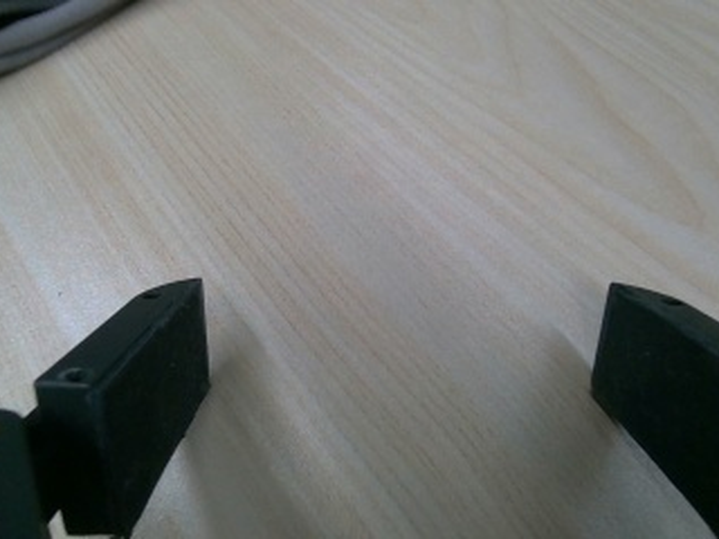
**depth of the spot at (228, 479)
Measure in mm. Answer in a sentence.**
Measured from the camera, the spot at (228, 479) is 94 millimetres away.

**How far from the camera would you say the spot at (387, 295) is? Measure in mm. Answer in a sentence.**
From the lens, the spot at (387, 295) is about 111 millimetres away.

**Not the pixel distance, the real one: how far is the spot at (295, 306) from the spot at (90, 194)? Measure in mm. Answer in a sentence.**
The direct distance between the spot at (295, 306) and the spot at (90, 194) works out to 60 millimetres.

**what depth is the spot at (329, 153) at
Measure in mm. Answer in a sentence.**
Relative to the camera, the spot at (329, 153) sits at a depth of 127 millimetres.

